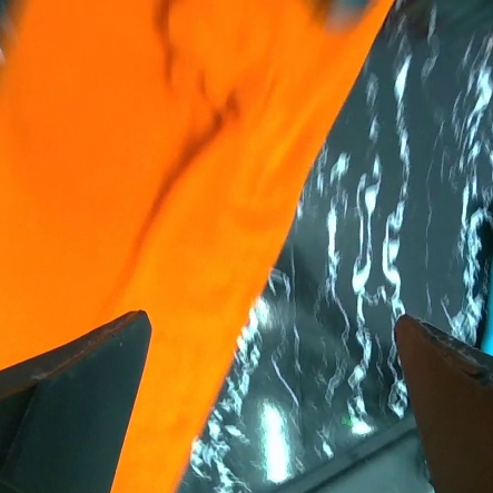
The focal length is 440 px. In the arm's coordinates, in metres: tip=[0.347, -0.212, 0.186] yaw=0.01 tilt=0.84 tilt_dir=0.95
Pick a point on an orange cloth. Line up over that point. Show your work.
Orange cloth: at (148, 131)
Where the gripper would land: (135, 251)
Offset right in the image ≈ 0.010 m
Offset up in the image ≈ 0.075 m
Image right, in the arm's axes = (cos(yaw), sin(yaw)) = (cos(0.01), sin(0.01)) = (1.000, 0.010)
Image up, in the arm's axes = (-sin(yaw), cos(yaw)) = (-0.010, 1.000)
Move = offset right * image right + offset up * image up = 0.010 * (1.000, 0.010) + 0.075 * (-0.010, 1.000) = (0.009, 0.075) m
New position = tip + move = (0.347, -0.212) + (0.009, 0.075) = (0.356, -0.137) m
Distance to move = sqrt(0.009^2 + 0.075^2) = 0.076 m
Lined up already (within 0.02 m)? 0.076 >= 0.02, so no
